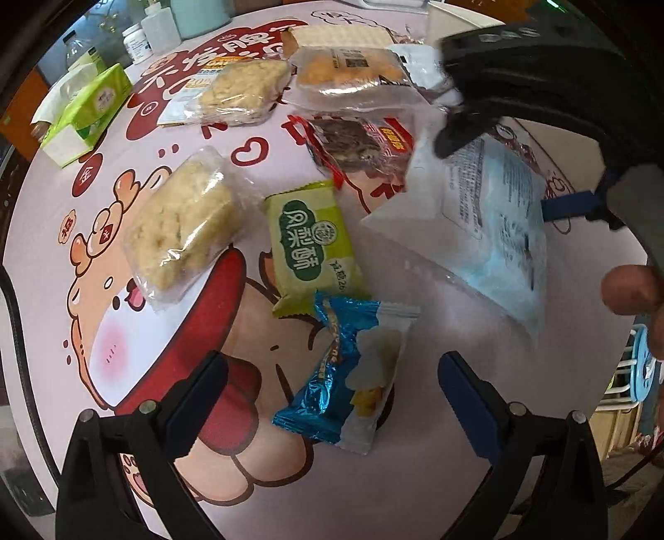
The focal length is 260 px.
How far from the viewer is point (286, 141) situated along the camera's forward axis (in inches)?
6.65

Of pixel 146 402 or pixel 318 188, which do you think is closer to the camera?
pixel 146 402

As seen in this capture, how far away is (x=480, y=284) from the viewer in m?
0.116

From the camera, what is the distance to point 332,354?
103 mm

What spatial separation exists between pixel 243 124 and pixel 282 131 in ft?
0.125

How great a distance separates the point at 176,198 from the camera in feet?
0.396

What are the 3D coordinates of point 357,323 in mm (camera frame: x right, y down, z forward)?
(12, 18, 111)

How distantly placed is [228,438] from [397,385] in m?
0.099

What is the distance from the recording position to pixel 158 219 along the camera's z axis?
119mm

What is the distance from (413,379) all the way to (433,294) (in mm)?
49

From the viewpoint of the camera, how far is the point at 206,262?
0.133m

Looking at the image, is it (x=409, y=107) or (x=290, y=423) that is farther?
(x=409, y=107)

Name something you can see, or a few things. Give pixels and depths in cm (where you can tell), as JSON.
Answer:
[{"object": "tissue box", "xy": [89, 111]}, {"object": "pink cartoon-printed table", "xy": [50, 232]}, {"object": "blue snack packet", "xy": [348, 374], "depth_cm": 10.3}]

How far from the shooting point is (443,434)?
0.117 meters

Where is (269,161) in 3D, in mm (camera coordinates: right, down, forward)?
(-43, -85, 163)

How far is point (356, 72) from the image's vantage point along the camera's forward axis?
0.139m

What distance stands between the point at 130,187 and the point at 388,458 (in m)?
0.276
